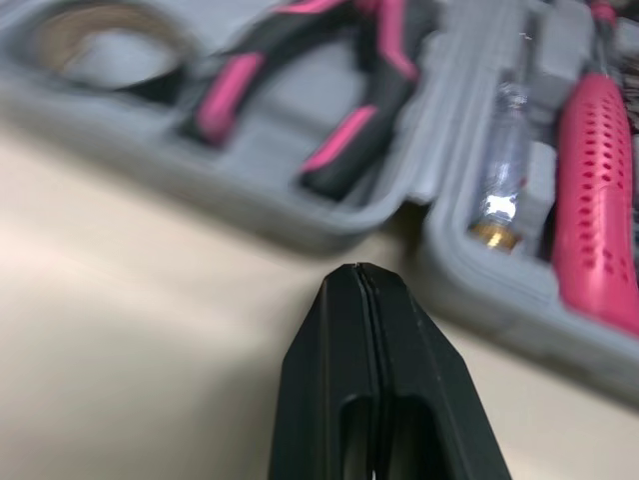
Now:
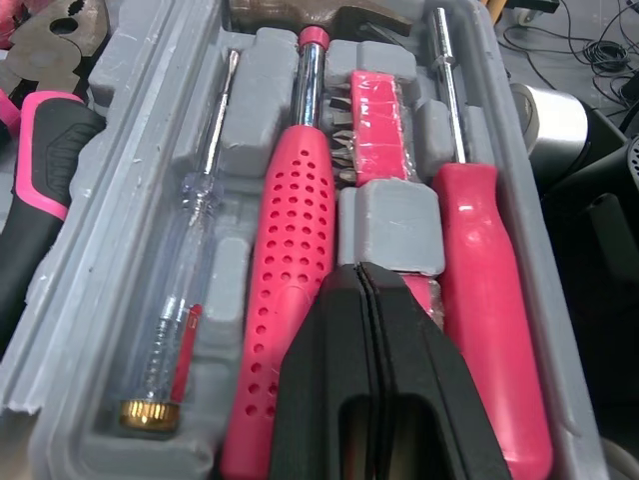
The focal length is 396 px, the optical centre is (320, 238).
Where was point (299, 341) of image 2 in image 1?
on the gripper
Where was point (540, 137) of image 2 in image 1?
out of view
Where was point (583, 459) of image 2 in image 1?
out of view
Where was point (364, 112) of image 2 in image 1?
out of view
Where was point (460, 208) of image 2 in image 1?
out of view
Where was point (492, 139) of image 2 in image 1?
out of view
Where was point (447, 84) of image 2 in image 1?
out of view
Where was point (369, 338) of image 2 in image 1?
on the gripper
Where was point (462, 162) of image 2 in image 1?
out of view
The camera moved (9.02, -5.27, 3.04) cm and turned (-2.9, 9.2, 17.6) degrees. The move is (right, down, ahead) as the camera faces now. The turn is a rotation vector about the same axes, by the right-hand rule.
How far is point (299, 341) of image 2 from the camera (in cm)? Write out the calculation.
Same point in image 1: it moves with the camera, so can't triangulate
Estimated depth ~ 7.0 cm
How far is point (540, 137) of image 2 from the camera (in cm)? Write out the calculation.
Same point in image 1: out of view, so can't triangulate
Estimated depth ~ 26.6 cm
